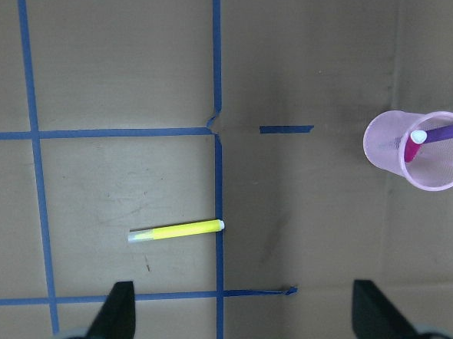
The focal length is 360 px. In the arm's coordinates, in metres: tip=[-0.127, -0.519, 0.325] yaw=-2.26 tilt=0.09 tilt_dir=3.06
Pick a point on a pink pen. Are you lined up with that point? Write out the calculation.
Pink pen: at (418, 137)
Going straight down, the gripper lands at: (215, 156)
Gap right in the image ~ 0.207 m
Gap up in the image ~ 0.038 m
Image right, in the arm's axes = (cos(yaw), sin(yaw)) = (cos(-2.26), sin(-2.26)) = (-0.636, -0.772)
Image up, in the arm's axes = (-sin(yaw), cos(yaw)) = (0.772, -0.636)
Move = gap right * image right + gap up * image up = 0.207 * (-0.636, -0.772) + 0.038 * (0.772, -0.636) = (-0.102, -0.184) m
Goal = tip + move = (-0.127, -0.519) + (-0.102, -0.184) = (-0.229, -0.703) m
Length of the move = sqrt((-0.102)**2 + (-0.184)**2) = 0.210 m
Lined up (within 0.02 m)? 0.210 >= 0.02, so no
